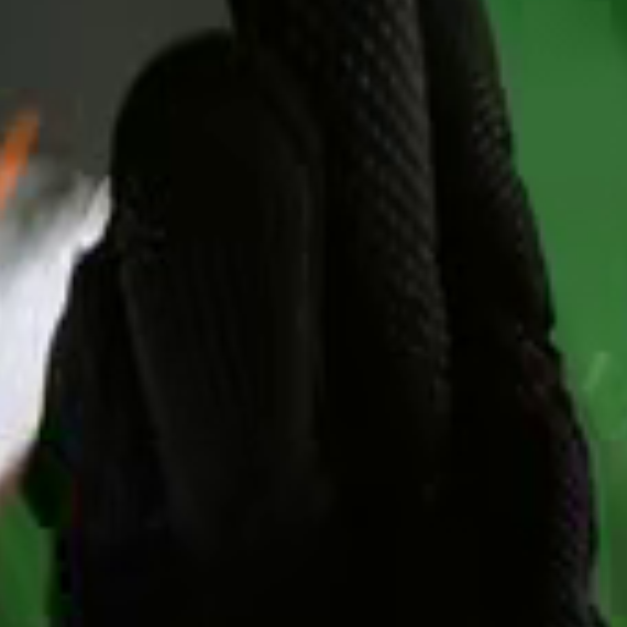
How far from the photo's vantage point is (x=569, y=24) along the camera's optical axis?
1.24 m

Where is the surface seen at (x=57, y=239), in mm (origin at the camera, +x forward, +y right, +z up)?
(322, -128, 21)

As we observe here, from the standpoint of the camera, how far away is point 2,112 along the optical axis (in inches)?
9.26

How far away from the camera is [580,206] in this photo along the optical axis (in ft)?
4.12

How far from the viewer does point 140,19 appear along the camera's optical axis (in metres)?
0.26

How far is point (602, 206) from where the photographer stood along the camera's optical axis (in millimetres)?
1249

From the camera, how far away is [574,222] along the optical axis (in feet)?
4.13

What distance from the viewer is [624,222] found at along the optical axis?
1.25 metres

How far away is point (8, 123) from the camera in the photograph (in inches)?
9.52

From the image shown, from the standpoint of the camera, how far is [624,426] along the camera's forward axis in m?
1.26

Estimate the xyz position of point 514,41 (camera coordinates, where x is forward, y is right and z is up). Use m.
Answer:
(1.254, 0.411, 0.313)
